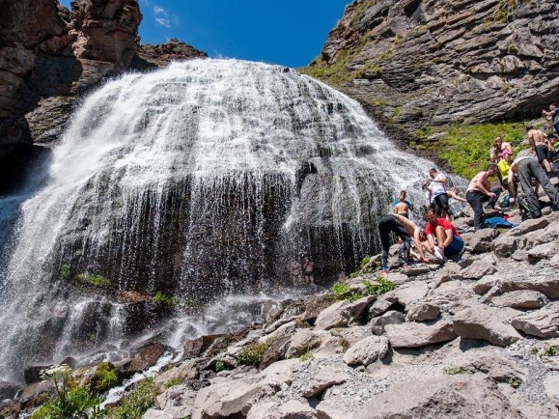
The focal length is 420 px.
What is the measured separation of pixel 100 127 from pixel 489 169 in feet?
68.2

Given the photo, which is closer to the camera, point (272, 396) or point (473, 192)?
point (272, 396)

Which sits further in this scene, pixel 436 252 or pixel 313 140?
pixel 313 140

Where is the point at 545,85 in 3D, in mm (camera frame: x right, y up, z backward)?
(13162, 6134, -21877)

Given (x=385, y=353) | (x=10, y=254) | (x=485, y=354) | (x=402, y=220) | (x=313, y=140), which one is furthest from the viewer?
(x=313, y=140)

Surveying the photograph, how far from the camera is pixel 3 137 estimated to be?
23.5 m

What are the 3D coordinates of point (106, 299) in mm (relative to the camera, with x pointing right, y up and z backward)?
(-5894, -3075, -13721)

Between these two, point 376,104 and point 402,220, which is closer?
point 402,220

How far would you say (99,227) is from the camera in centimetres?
1538

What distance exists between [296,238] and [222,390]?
10296 mm

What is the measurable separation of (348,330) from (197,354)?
15.4 feet

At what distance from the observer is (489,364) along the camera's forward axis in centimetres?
369

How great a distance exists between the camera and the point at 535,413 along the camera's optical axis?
9.98ft

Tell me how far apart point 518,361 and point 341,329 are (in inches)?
104

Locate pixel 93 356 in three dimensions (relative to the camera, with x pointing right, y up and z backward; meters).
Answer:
(-5.43, -4.29, -11.66)

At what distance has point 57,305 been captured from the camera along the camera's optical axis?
1345cm

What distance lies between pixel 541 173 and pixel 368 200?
7.84m

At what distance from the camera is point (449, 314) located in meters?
5.02

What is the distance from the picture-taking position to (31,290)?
14.1 meters

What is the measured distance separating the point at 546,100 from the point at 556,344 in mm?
22365

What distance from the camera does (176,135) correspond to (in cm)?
2070

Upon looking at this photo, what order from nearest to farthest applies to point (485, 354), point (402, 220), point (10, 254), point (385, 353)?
point (485, 354)
point (385, 353)
point (402, 220)
point (10, 254)

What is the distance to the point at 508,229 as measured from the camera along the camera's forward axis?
359 inches
